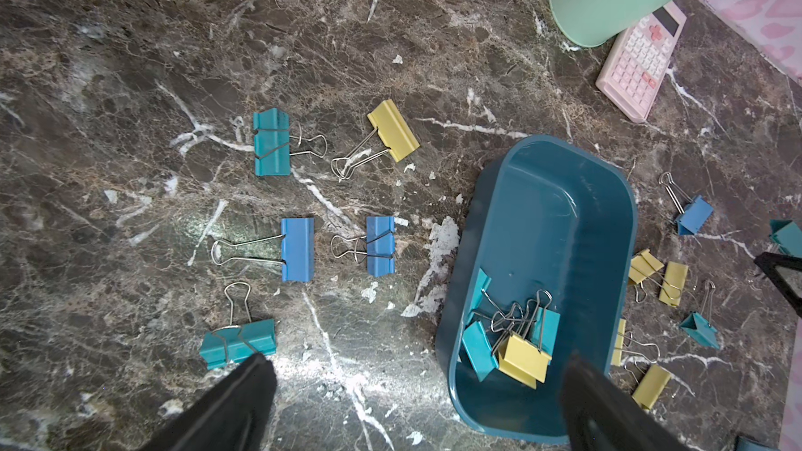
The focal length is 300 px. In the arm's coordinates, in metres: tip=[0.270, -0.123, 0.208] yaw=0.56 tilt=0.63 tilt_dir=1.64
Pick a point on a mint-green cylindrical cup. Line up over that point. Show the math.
Mint-green cylindrical cup: pixel (609, 2)
Where the gripper would land: (346, 274)
Gap right in the picture ≈ 0.254 m
Gap up in the picture ≈ 0.257 m
Picture right, in the arm's axes = (cos(yaw), sin(yaw)) = (cos(0.56), sin(0.56)) = (0.847, 0.531)
Picture up, in the arm's axes = (-sin(yaw), cos(yaw)) = (-0.531, 0.847)
Move = gap right * picture right + gap up * picture up = 0.254 * (0.847, 0.531) + 0.257 * (-0.531, 0.847) = (0.079, 0.353) m
Target = tip + move = (0.270, -0.123) + (0.079, 0.353) = (0.349, 0.230) m
Length of the move = sqrt(0.079^2 + 0.353^2) = 0.362 m
Lined up already (within 0.02 m)? 0.362 >= 0.02, so no
